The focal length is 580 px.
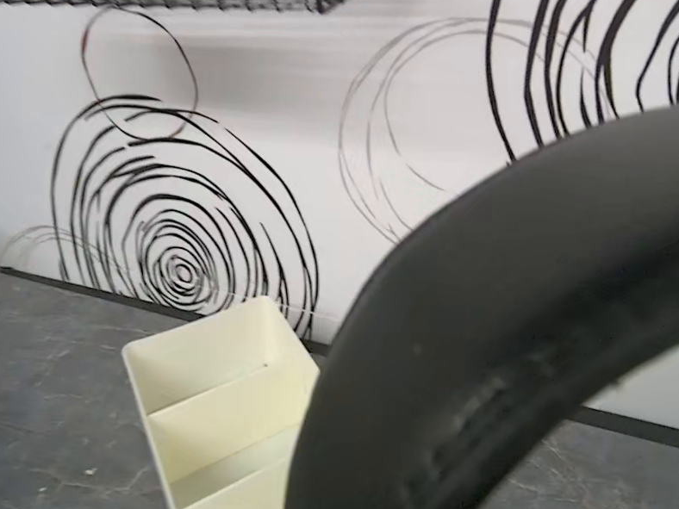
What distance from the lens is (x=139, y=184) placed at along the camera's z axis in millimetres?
601

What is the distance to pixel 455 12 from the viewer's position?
1.336 ft

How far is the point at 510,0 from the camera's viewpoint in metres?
0.39

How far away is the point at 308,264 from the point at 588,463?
283 mm

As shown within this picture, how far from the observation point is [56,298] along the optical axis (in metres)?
0.64

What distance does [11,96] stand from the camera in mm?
603

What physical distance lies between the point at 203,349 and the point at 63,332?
19.9cm

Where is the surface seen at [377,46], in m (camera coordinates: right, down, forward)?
(0.030, -0.152, 0.440)

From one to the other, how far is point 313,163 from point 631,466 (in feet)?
1.09

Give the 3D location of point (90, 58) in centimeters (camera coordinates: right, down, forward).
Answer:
(-24.1, -17.7, 54.9)

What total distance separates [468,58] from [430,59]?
28mm

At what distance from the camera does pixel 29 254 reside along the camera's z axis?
712 mm

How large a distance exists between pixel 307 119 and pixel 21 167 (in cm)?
36.2

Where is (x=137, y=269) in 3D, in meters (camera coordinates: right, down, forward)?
(-0.226, 0.013, 0.652)

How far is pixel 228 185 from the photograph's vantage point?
0.56 m

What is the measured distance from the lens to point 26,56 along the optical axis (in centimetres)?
57.4

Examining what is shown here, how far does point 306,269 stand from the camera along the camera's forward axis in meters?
0.57
